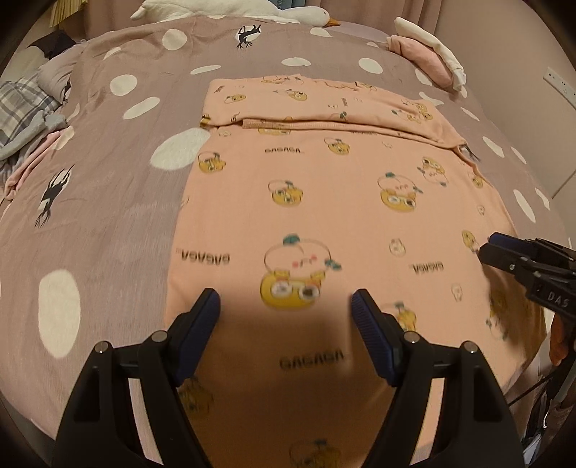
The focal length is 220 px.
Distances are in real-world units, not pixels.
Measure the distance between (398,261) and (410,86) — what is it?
50.8 cm

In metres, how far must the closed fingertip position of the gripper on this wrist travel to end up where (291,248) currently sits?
0.03

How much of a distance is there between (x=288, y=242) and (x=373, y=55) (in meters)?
0.61

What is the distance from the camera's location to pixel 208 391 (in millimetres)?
81

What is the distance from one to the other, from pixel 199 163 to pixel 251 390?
16.1 centimetres

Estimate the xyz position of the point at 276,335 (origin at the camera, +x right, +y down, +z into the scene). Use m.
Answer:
(-0.006, 0.049, 0.102)

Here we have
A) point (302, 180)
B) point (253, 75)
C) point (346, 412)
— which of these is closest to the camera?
point (346, 412)

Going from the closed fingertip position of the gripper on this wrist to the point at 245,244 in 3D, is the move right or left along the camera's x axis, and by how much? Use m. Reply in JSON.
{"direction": "left", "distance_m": 0.025}

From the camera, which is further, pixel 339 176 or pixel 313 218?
pixel 339 176

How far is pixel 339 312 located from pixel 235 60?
520mm

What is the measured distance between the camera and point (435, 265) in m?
0.13

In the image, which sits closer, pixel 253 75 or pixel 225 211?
pixel 225 211

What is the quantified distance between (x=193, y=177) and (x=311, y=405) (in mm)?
165

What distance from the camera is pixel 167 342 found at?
67 mm

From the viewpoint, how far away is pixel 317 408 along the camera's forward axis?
0.08 metres

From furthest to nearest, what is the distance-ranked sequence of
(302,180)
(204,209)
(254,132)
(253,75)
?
(253,75), (254,132), (302,180), (204,209)

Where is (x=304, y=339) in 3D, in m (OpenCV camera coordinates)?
(0.008, 0.052, 0.102)

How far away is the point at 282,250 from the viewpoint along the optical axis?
0.13 meters

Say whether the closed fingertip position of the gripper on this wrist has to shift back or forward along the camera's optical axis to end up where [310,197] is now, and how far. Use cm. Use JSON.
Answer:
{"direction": "forward", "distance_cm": 2.5}

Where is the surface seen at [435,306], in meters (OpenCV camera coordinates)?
(0.094, 0.046, 0.114)

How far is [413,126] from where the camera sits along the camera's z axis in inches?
9.16

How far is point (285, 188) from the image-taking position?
158 millimetres

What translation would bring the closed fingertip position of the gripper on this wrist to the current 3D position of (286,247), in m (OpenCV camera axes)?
(-0.001, -0.028, 0.000)

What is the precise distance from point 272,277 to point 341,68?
49.4 cm

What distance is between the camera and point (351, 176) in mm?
173

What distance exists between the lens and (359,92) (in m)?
0.30

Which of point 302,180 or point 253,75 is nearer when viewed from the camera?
point 302,180
